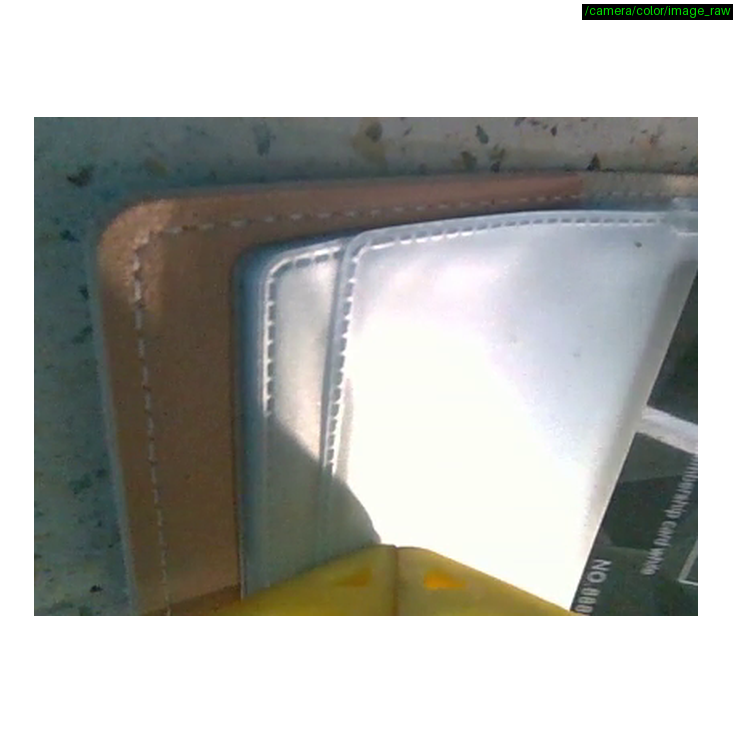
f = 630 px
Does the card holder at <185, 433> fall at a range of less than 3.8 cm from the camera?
no
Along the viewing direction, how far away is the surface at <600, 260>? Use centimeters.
8.0
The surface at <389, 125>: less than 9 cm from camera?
yes
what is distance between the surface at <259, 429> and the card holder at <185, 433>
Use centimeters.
0.8
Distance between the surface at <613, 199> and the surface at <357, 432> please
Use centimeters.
4.5
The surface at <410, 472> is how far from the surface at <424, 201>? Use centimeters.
3.7
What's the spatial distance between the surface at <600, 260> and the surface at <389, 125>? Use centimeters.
3.3
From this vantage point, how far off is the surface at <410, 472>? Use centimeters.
8.5
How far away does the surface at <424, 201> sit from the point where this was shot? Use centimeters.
6.8
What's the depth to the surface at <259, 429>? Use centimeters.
7.0
